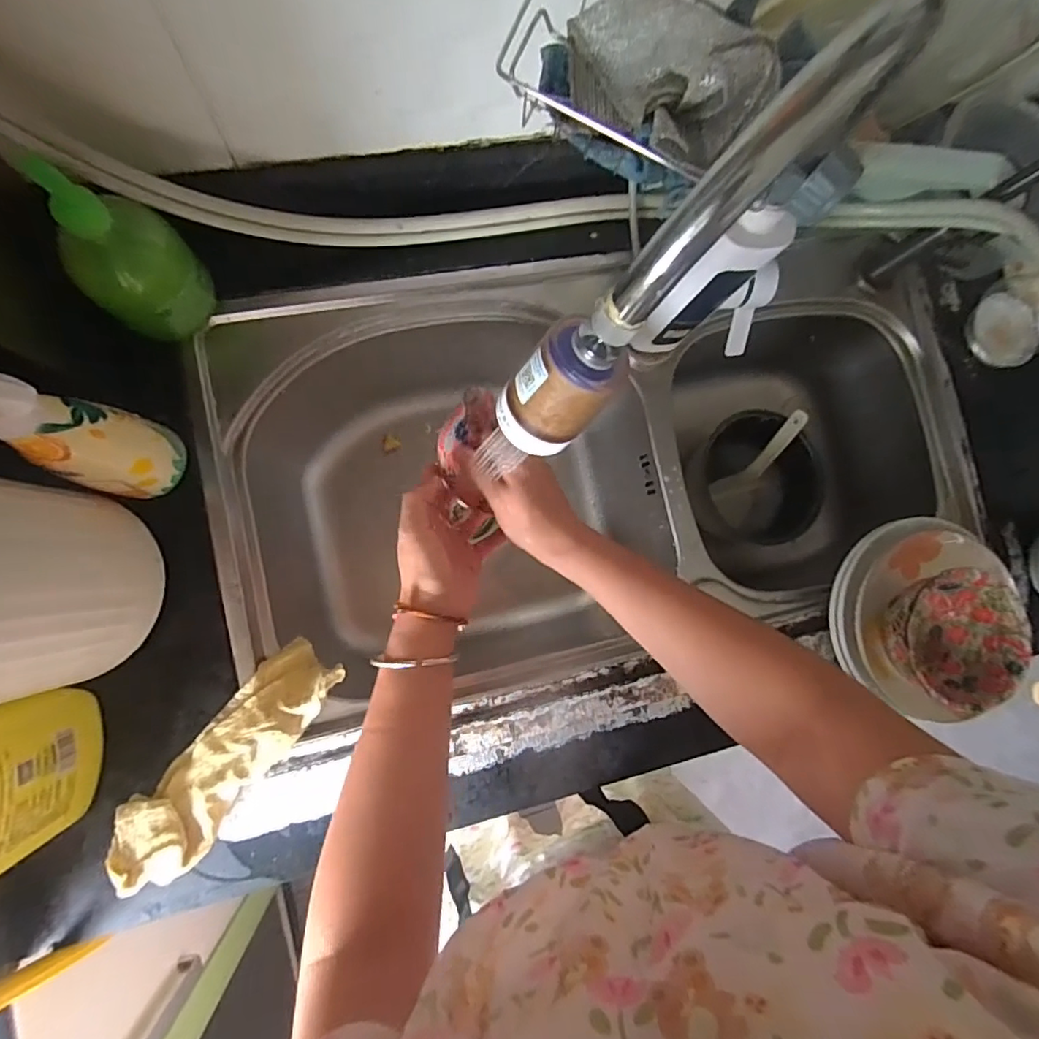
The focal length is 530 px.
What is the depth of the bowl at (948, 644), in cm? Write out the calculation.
Endpoints: (959, 568), (959, 720)
Actual size ≈ 13.8 cm
Size in the image = 720 − 568 = 152 px
Distance from the camera = focal length × actual size / size in the image = 530 × 13.8 / 152 = 48.1 cm
